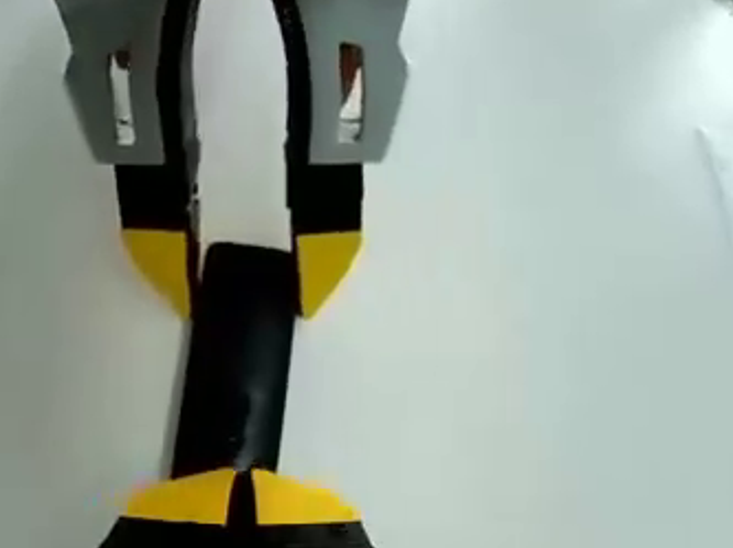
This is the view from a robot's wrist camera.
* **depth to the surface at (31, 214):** 6.3 inches
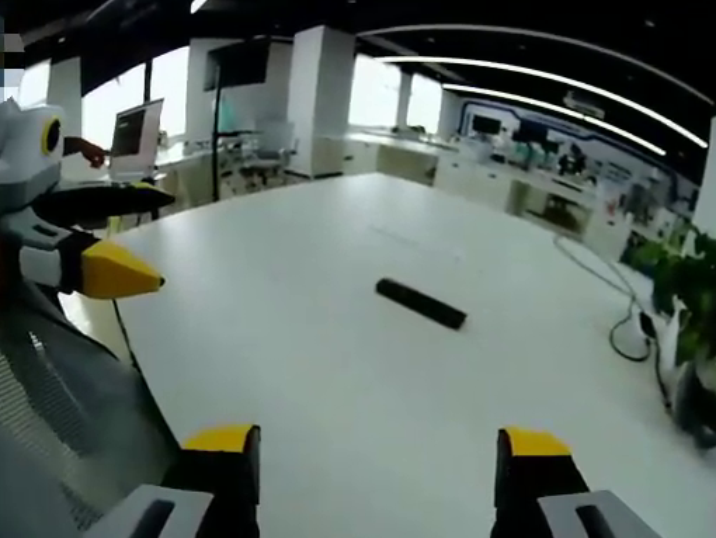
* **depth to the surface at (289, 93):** 146.0 inches
